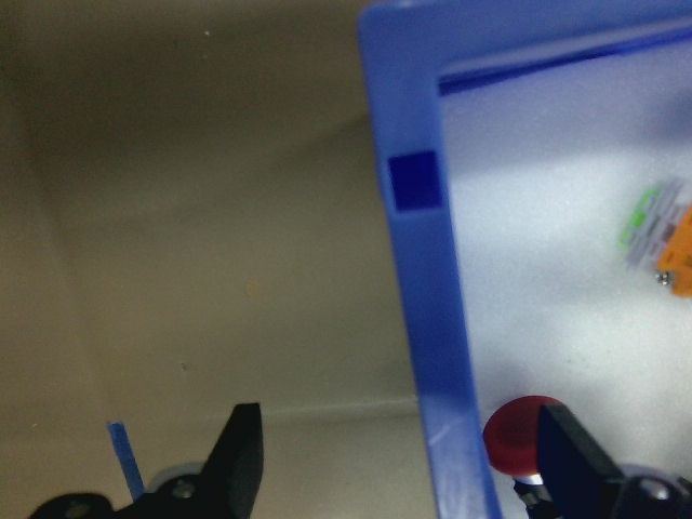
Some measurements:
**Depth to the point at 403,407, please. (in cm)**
about 25.5 centimetres

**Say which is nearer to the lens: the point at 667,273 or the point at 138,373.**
the point at 667,273

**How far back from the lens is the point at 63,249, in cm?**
about 24.6 centimetres

